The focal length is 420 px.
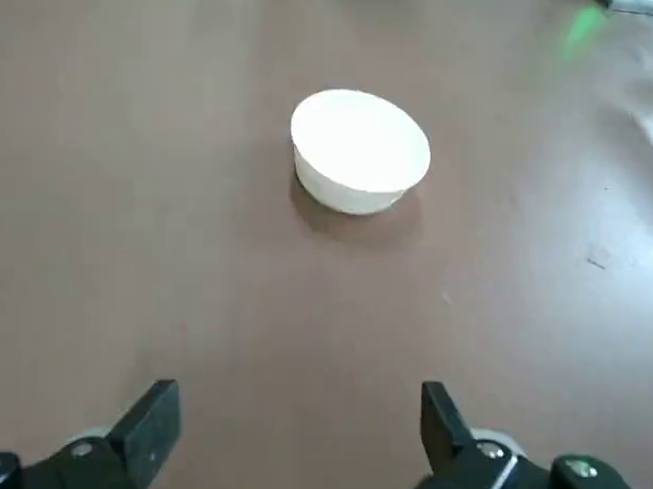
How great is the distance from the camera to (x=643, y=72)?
64.2 centimetres

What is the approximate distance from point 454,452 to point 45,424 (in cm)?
22.7

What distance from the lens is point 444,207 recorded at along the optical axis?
38.3 cm

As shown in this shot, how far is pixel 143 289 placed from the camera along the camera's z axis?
0.908ft

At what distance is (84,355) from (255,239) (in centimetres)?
13.6

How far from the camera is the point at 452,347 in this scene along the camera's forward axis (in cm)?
30.5

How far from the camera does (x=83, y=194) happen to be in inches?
12.07

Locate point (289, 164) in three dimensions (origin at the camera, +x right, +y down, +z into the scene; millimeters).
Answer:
(-33, -70, 369)

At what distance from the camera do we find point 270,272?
306 millimetres

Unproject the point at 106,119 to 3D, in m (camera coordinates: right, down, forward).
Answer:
(-0.187, -0.107, 0.351)

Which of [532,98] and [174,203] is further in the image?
[532,98]

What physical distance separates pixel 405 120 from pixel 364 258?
0.13 m

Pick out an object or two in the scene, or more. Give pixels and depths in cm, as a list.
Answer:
- white bowl [360, 151]: 36.2 cm

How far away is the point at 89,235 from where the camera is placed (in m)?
0.29

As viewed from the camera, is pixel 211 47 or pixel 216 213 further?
pixel 211 47

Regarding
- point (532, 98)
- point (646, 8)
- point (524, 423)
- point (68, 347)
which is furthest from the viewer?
point (646, 8)

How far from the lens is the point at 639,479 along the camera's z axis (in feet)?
0.92

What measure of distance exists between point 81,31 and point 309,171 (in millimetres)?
282
